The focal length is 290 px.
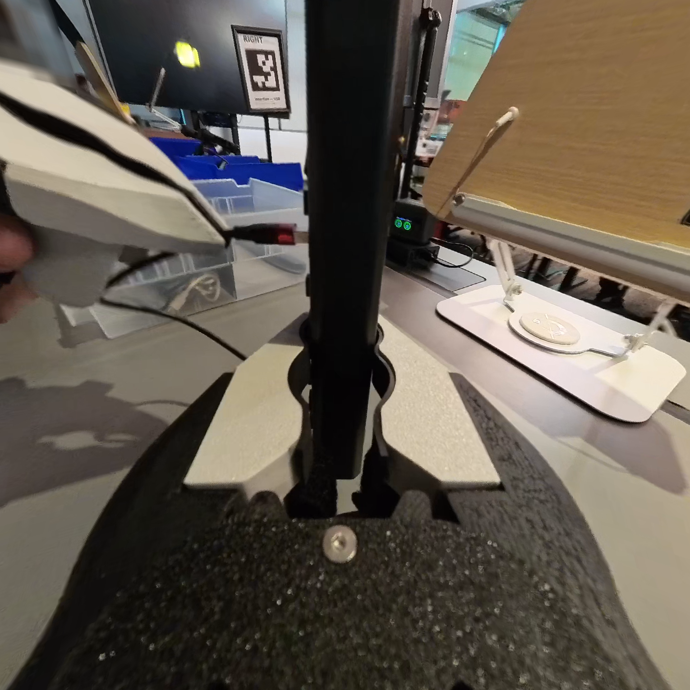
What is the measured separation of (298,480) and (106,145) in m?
0.13

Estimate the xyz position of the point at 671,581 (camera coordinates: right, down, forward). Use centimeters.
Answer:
(17.4, 12.6, 15.4)

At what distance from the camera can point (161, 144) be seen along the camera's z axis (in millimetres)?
1189

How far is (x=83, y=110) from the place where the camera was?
0.349ft

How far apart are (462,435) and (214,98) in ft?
13.43

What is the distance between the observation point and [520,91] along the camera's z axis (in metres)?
0.27

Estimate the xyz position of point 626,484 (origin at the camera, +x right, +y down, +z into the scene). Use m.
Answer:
(0.193, 0.095, 0.198)

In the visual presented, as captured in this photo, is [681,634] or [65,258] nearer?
[65,258]

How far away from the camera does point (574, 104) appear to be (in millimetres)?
237

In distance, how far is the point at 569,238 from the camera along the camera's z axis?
20.8cm

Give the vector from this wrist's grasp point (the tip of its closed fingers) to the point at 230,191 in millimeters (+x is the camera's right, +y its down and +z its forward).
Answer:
(-185, -234, 319)

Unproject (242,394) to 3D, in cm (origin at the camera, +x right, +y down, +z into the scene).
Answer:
(-3.0, 1.5, 8.6)

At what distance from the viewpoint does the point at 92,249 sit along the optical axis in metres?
0.10

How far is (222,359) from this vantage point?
272 mm

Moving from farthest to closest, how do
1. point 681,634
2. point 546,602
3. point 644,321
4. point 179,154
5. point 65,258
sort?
1. point 644,321
2. point 179,154
3. point 681,634
4. point 65,258
5. point 546,602

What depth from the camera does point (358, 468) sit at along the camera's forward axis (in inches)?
5.22

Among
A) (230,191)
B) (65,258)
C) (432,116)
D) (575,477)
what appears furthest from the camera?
(432,116)

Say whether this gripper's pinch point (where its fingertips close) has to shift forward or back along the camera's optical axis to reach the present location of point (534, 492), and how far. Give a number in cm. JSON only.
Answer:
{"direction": "back", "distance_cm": 9.1}

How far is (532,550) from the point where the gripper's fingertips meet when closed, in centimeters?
11.8

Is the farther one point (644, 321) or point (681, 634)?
point (644, 321)

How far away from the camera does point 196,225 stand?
0.10 m

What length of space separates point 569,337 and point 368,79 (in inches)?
14.06

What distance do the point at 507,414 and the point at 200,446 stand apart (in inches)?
9.62

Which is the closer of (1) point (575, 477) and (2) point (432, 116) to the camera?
(1) point (575, 477)

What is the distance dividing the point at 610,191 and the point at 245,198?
0.48 m

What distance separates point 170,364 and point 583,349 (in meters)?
0.42

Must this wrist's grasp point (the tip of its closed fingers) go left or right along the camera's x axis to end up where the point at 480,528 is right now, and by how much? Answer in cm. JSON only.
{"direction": "right", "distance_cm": 2.7}
